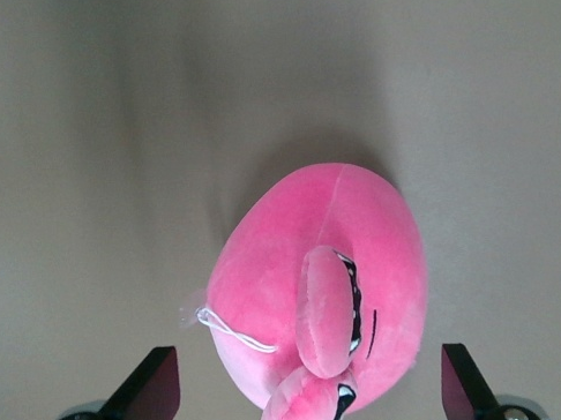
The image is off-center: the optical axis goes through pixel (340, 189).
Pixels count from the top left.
What is the 3D position of the toy relative to the camera, given as x, y, z in cm with axes x right, y down, z forward?
Answer:
(-1.1, 5.8, 21.0)
Relative to the camera, where is the floppy ear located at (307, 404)? Axes are x right, y down, z forward; units are cm.
Answer:
(-1.6, 10.8, 22.4)
